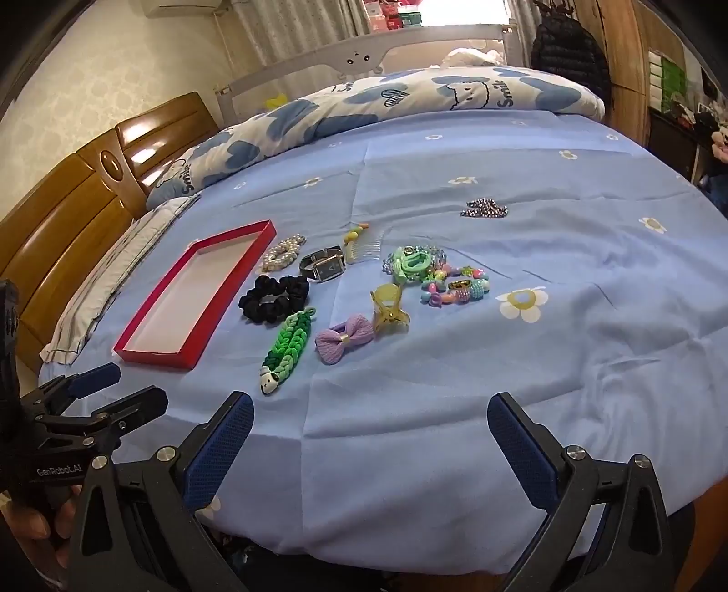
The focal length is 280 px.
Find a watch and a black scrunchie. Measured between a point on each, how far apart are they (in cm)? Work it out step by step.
Watch: pixel (322, 266), depth ≈ 31.9 cm
Black scrunchie: pixel (289, 290), depth ≈ 30.0 cm
Offset across the image ≈ 4.5 cm
Depth offset = 31.9 - 30.0 = 1.9 cm
Distance = √(offset across the image² + depth offset²) = √(4.5² + 1.9²) = 4.9 cm
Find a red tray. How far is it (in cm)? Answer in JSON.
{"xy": [170, 331], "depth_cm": 33.8}
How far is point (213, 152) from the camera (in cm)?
87.0
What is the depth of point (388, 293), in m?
0.246
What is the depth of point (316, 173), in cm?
61.4
